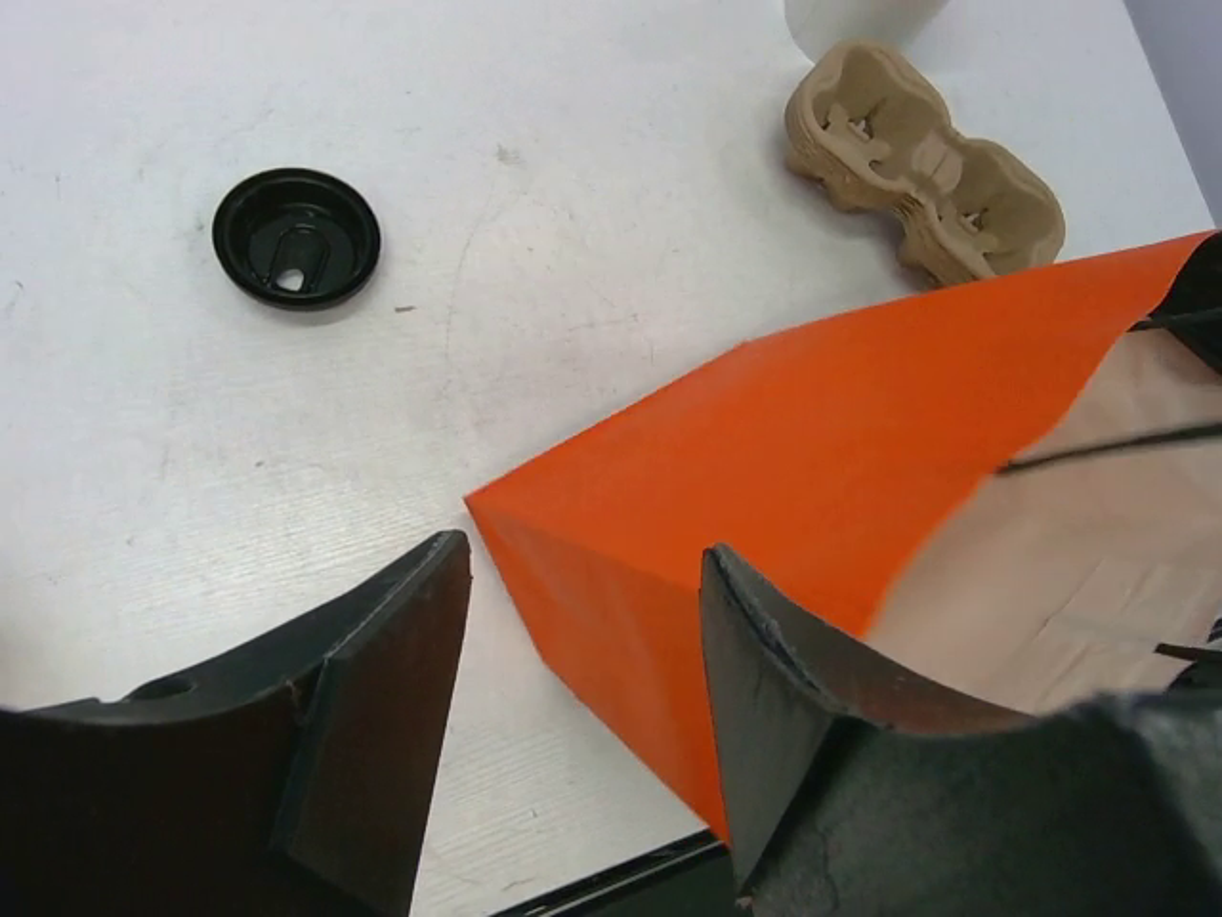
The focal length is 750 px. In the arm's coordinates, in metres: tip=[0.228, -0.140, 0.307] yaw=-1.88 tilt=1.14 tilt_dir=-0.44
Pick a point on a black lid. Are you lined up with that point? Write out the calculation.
Black lid: pixel (294, 234)
Spot straight below the gripper: (462, 611)
Gap right in the image ≈ -0.110 m
Gap up in the image ≈ 0.215 m
Image right, in the arm's axes = (cos(yaw), sin(yaw)) = (cos(-1.88), sin(-1.88)) = (-0.304, -0.953)
Image up, in the arm's axes = (-sin(yaw), cos(yaw)) = (0.953, -0.304)
Move = gap right * image right + gap up * image up = -0.110 * (-0.304, -0.953) + 0.215 * (0.953, -0.304) = (0.238, 0.039) m
New position = tip + move = (0.228, -0.140) + (0.238, 0.039) = (0.466, -0.101) m
Distance to move = sqrt(0.238^2 + 0.039^2) = 0.241 m
Lined up (within 0.02 m)? 0.241 >= 0.02, so no
